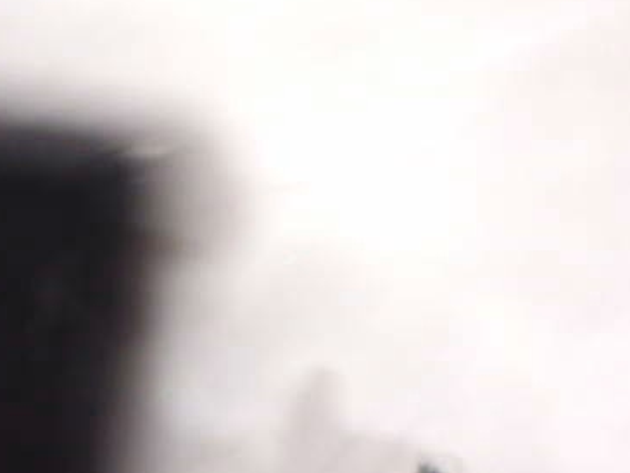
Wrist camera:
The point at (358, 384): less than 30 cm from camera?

yes

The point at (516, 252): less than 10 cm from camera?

no

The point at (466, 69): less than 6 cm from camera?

no

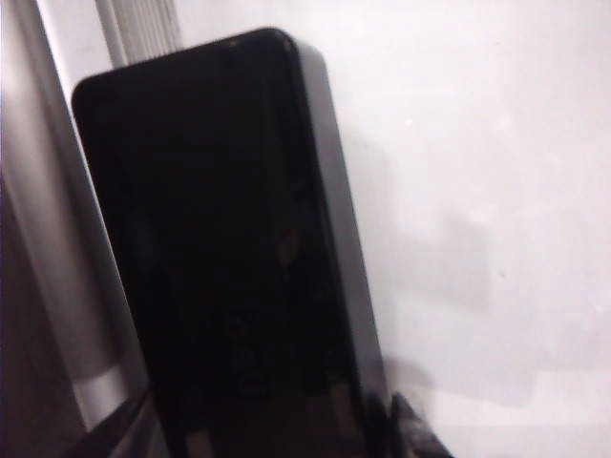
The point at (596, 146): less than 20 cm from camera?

yes

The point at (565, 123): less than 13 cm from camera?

yes

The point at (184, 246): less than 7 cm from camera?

no

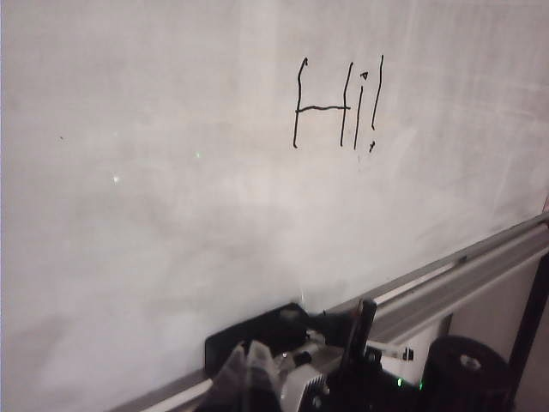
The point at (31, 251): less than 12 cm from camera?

no

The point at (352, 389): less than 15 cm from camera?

no

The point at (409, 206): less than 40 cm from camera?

no

